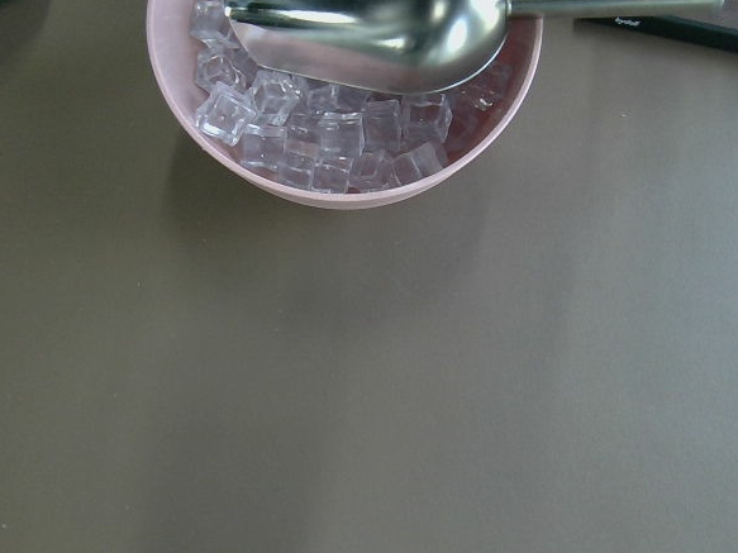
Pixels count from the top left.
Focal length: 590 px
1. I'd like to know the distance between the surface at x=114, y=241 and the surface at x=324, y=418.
172 millimetres
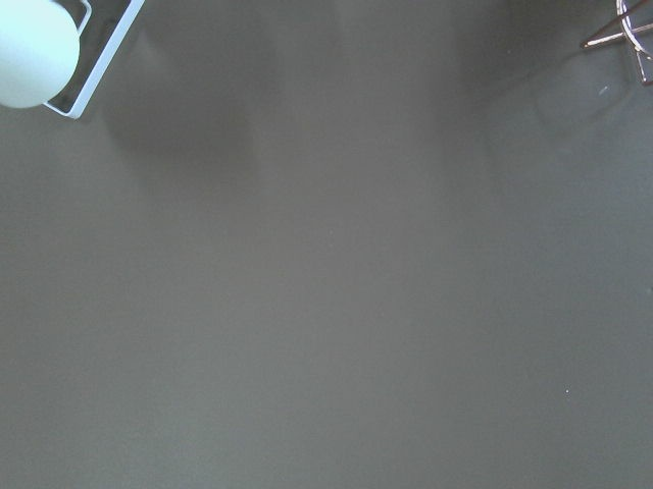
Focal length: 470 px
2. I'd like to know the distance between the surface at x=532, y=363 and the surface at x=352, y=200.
203 millimetres
